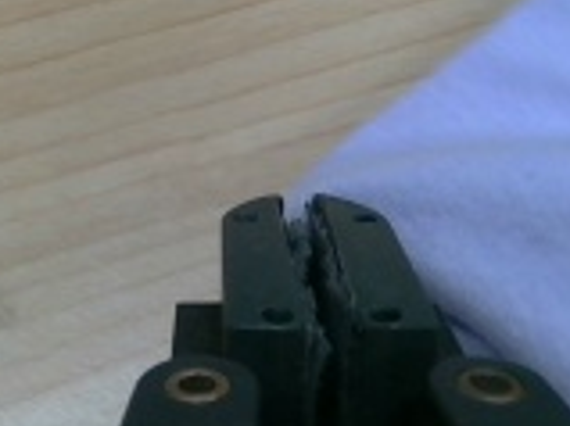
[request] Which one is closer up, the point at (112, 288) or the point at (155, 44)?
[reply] the point at (112, 288)
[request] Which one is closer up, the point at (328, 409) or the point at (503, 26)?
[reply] the point at (328, 409)
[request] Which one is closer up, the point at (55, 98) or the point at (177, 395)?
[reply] the point at (177, 395)
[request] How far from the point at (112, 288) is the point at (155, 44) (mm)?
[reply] 53 mm
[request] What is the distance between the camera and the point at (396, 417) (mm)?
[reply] 78 mm
